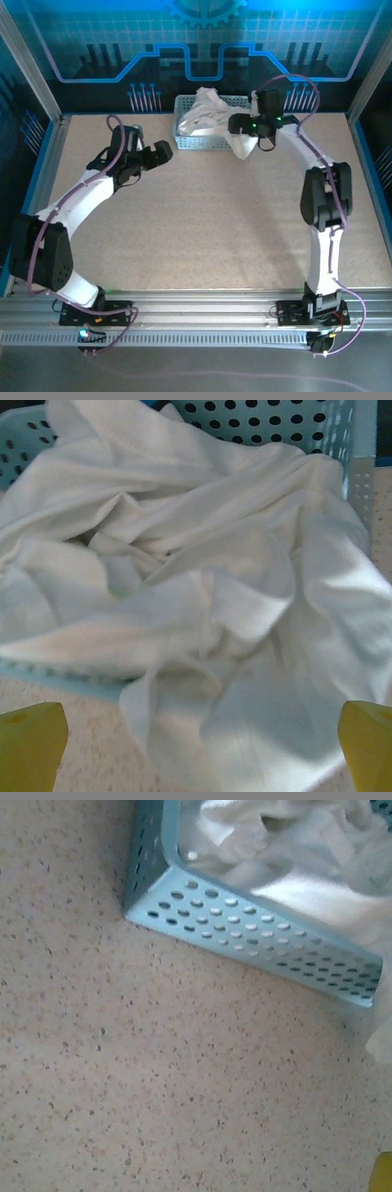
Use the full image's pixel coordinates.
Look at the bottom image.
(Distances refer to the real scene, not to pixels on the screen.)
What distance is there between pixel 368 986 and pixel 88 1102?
0.261 m

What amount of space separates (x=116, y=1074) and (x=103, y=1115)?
0.090 ft

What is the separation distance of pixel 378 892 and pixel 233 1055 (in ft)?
0.505

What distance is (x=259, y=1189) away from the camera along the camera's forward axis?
0.308m

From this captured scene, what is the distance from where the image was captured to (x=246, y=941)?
315mm

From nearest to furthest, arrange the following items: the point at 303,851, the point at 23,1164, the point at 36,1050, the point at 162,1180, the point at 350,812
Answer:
the point at 23,1164, the point at 36,1050, the point at 162,1180, the point at 303,851, the point at 350,812

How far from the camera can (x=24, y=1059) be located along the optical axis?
0.781 ft

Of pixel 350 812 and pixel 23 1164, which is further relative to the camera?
pixel 350 812

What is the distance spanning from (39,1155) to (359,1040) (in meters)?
0.313

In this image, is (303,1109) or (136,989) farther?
(303,1109)

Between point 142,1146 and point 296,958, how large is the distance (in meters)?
0.183

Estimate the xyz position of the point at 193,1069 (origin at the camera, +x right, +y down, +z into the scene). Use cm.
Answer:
(-0.2, 5.3, 30.3)

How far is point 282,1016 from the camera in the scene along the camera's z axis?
14.49 inches

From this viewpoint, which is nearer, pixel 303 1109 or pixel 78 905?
pixel 78 905

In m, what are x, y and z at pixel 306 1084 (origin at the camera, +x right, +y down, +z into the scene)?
(0.092, 0.075, 0.363)

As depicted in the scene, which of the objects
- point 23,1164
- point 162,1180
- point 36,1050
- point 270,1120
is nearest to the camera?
point 23,1164

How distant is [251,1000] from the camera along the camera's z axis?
353 millimetres

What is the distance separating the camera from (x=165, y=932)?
0.312 meters

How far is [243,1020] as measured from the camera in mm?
342

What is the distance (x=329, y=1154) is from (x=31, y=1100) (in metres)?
0.249

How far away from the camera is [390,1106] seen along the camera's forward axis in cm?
41.9

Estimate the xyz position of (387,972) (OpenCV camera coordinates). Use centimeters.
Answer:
(14.2, -1.7, 33.1)

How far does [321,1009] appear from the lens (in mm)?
399
